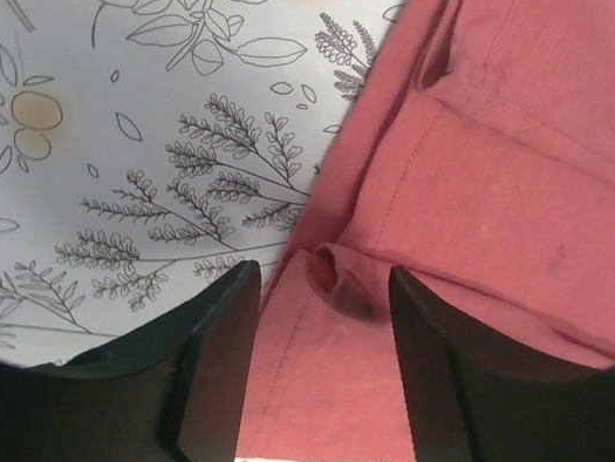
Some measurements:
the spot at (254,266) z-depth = 14.9 centimeters
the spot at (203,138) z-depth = 14.3 centimeters
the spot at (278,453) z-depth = 20.3 centimeters
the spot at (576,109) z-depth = 16.4 centimeters
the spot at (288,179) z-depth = 15.5 centimeters
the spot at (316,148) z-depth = 15.2 centimeters
